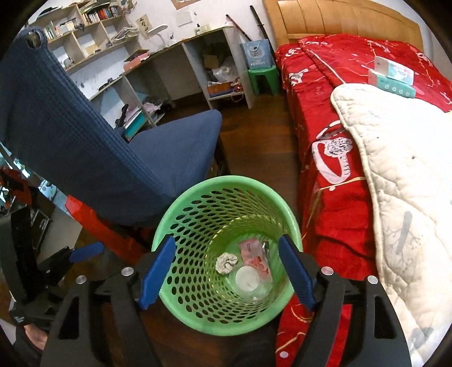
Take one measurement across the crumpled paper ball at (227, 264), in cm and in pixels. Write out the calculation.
Physical span ≈ 5.3 cm
Opposite edges: (217, 257), (233, 268)
Apparent span = sqrt((233 - 217)^2 + (268 - 257)^2) = 19 px
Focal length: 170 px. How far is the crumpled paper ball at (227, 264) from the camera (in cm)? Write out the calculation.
Distance from the camera = focal length * physical span / apparent span = 170 * 5.3 / 19 = 47.4 cm
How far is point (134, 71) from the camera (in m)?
1.441
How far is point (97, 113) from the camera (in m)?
0.168
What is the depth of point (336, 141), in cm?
29.4
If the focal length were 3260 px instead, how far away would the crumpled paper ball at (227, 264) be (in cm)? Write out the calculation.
Distance from the camera = focal length * physical span / apparent span = 3260 * 5.3 / 19 = 909.4 cm
